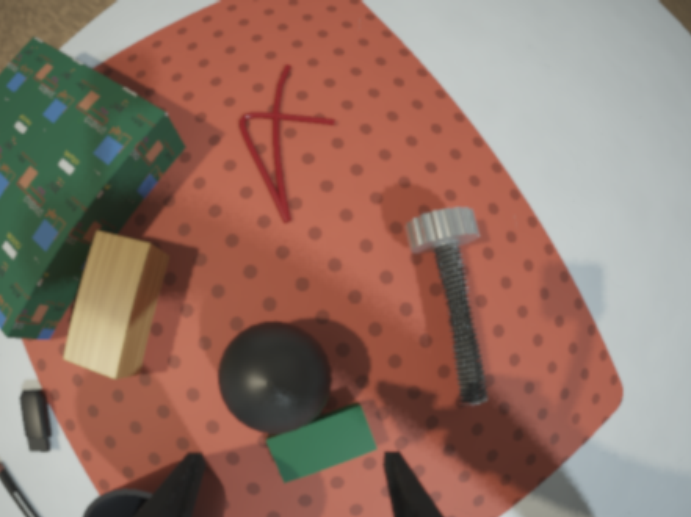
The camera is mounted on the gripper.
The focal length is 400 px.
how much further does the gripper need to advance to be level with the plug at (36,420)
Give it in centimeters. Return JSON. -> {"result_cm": 9}
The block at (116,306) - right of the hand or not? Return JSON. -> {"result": false}
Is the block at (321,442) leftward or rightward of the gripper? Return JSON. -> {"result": "right"}
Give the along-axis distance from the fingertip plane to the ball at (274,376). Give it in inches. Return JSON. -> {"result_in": 3}
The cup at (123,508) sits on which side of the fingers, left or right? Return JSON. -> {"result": "left"}
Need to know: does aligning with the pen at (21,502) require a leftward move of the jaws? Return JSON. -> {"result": true}
